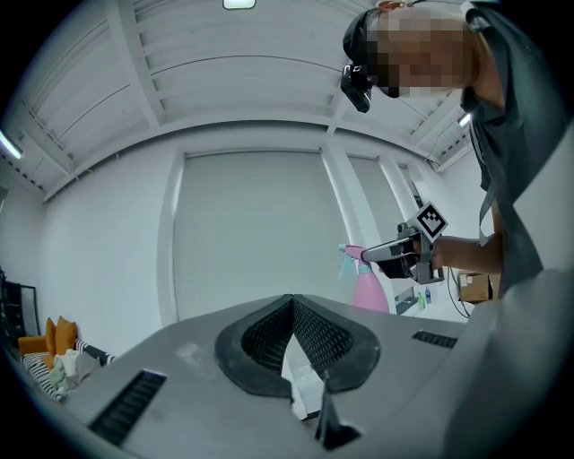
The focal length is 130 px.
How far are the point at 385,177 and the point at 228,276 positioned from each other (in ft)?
7.381

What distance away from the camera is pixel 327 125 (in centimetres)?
125.1

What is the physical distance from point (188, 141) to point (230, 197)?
2.522ft

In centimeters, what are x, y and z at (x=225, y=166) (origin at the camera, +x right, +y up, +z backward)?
(-61.2, 62.7, -117.3)

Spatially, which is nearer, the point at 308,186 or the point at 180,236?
the point at 180,236

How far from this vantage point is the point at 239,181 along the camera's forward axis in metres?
1.154

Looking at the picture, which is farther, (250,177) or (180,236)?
(250,177)

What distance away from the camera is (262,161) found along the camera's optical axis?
1.266 metres

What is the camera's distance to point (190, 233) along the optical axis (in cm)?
94.3

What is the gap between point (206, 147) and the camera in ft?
3.692

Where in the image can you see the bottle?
[368,289]

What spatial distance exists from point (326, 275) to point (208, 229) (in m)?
1.020

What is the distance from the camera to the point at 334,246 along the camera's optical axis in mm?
1152

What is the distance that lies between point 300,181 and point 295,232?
0.530 meters

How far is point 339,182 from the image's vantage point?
1.258 meters

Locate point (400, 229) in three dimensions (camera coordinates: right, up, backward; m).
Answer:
(0.260, 0.002, -0.264)

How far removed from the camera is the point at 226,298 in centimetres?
86.8

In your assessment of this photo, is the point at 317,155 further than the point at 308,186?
Yes
